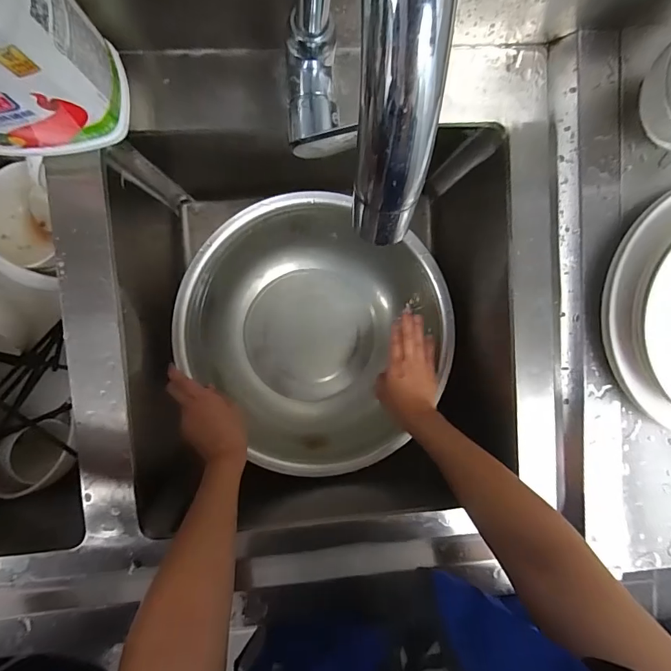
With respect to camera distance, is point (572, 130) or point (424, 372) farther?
point (424, 372)

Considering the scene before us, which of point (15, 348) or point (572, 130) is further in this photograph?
point (15, 348)

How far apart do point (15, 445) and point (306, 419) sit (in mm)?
386

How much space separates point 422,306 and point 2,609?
0.647m

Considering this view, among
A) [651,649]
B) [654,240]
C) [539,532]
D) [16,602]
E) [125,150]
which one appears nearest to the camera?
[651,649]

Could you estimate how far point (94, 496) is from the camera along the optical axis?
0.408 meters

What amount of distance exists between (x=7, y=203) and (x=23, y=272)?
8.5 cm

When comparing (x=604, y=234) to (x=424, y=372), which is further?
(x=424, y=372)

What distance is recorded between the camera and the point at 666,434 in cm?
43.6

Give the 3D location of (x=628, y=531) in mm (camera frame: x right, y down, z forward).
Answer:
(318, 213, 443)

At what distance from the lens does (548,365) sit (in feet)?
1.432

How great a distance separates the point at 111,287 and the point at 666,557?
0.652 metres

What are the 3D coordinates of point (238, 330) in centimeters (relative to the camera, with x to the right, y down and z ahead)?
(-14.4, -0.7, 60.5)

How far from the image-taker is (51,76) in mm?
260

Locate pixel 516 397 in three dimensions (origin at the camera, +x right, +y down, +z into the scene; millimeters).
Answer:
(194, 67, 439)

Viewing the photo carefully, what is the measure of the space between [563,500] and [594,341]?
6.89 inches

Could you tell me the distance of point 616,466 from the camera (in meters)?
0.436

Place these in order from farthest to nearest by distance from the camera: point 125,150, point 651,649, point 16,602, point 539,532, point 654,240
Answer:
point 16,602, point 125,150, point 654,240, point 539,532, point 651,649

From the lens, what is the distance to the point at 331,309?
60.4cm

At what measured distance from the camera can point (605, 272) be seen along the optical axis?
15.78 inches

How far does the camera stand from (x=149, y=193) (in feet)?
1.665

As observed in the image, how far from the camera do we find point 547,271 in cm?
42.7

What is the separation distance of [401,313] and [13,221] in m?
0.490
